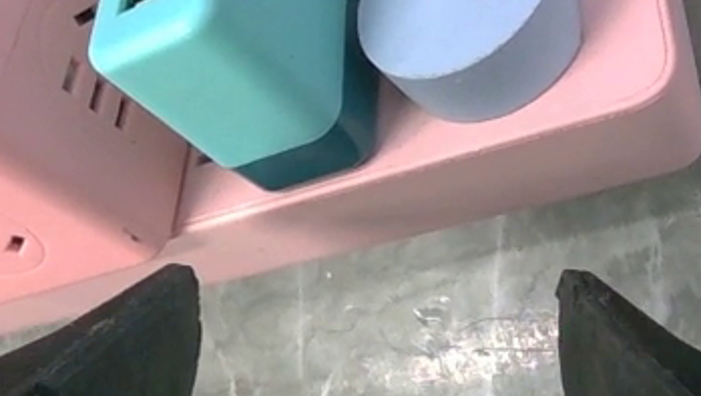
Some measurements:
(1) what is distance of the spot at [695, 356] to the camera
Report lengths in inches. Round it.
Solution: 4
(2) What distance is the spot at [440, 290] from the camera at in inches? Round it.
Solution: 8
(3) Depth of the spot at [314, 43] from the viewer in inches? Round it.
Solution: 6
(4) What distance is the spot at [469, 238] from the camera at in inches? Round it.
Solution: 8
(5) please estimate depth for the spot at [450, 165]
Report lengths in inches. Round it.
Solution: 6
(6) The spot at [332, 316] or the spot at [342, 200]: which one is farther away from the camera?
Solution: spot at [332, 316]
(7) What is the direct line distance between the spot at [695, 356] and the spot at [440, 290] in inches? Round it.
Solution: 4
